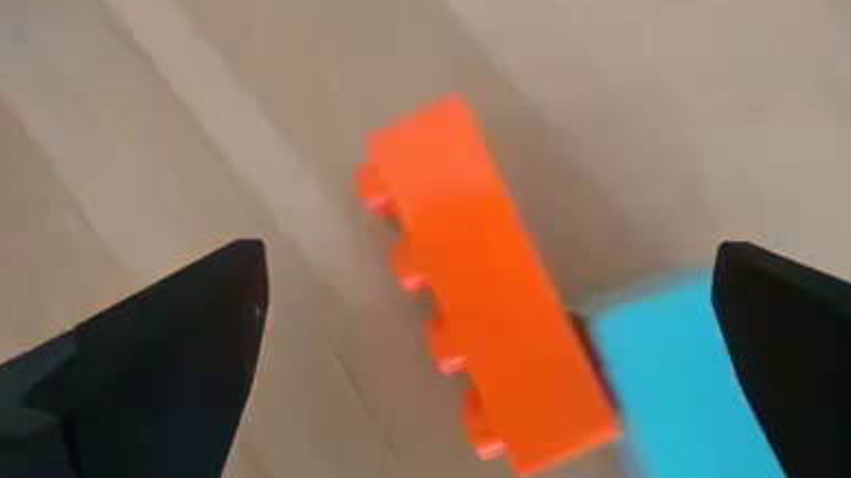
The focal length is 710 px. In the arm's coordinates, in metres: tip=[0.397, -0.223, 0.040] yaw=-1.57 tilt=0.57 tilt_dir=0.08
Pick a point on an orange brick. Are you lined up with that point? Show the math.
Orange brick: pixel (479, 314)
Going straight down, the gripper lands at: (477, 289)
Offset right in the picture ≈ 0.000 m
Offset up in the picture ≈ -0.004 m
Picture right, in the arm's axes = (cos(yaw), sin(yaw)) = (cos(-1.57), sin(-1.57)) = (0.001, -1.000)
Picture up, in the arm's axes = (-sin(yaw), cos(yaw)) = (1.000, 0.001)
Move = offset right * picture right + offset up * picture up = 0.000 * (0.001, -1.000) + (-0.004) * (1.000, 0.001) = (-0.004, 0.000) m
New position = tip + move = (0.397, -0.223) + (-0.004, 0.000) = (0.393, -0.223) m
Length of the move = sqrt((-0.004)^2 + 0.000^2) = 0.004 m
Lined up (within 0.02 m)? 0.004 < 0.02, so yes
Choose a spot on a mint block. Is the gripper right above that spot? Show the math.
Mint block: pixel (691, 413)
Going straight down, the gripper lands at: (477, 289)
Offset right in the picture ≈ 0.035 m
Offset up in the picture ≈ -0.021 m
Picture right, in the arm's axes = (cos(yaw), sin(yaw)) = (cos(-1.57), sin(-1.57)) = (0.001, -1.000)
Picture up, in the arm's axes = (-sin(yaw), cos(yaw)) = (1.000, 0.001)
Move = offset right * picture right + offset up * picture up = 0.035 * (0.001, -1.000) + (-0.021) * (1.000, 0.001) = (-0.021, -0.035) m
New position = tip + move = (0.397, -0.223) + (-0.021, -0.035) = (0.376, -0.258) m
Length of the move = sqrt((-0.021)^2 + (-0.035)^2) = 0.041 m
Lined up (within 0.02 m)? 0.041 >= 0.02, so no
